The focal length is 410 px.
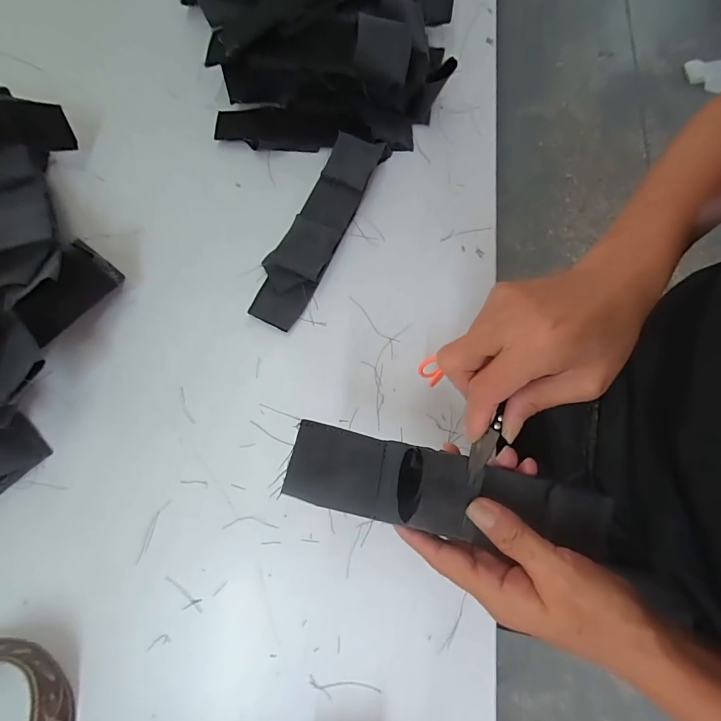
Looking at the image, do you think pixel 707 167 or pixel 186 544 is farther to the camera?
pixel 186 544

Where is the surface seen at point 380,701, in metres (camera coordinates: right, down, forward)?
(0.015, 0.250, 0.299)

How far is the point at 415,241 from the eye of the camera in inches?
15.61

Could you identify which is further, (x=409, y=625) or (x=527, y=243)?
(x=527, y=243)

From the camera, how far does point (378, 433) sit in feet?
1.148

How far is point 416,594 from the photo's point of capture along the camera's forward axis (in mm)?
317

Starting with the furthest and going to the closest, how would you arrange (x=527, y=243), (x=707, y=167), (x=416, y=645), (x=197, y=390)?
(x=527, y=243) > (x=197, y=390) > (x=416, y=645) > (x=707, y=167)

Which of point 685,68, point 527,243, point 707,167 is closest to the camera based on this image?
point 707,167

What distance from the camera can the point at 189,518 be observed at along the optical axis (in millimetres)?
325

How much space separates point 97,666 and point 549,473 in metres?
0.365

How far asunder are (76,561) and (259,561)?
141 mm

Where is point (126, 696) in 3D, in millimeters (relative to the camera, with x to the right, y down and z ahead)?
(-169, 243, 295)

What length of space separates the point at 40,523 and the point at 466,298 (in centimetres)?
40.2

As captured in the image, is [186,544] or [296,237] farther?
[296,237]

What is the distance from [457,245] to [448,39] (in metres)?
0.249

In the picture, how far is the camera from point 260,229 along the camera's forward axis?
0.398m

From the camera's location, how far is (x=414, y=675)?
0.303 metres

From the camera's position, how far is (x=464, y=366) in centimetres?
21.0

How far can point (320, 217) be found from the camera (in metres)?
0.376

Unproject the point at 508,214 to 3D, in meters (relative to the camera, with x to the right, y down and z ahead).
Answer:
(0.460, -0.452, 1.263)

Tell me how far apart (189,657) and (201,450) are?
0.149m

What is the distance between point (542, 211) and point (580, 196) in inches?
5.76

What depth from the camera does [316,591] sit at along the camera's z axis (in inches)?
12.44
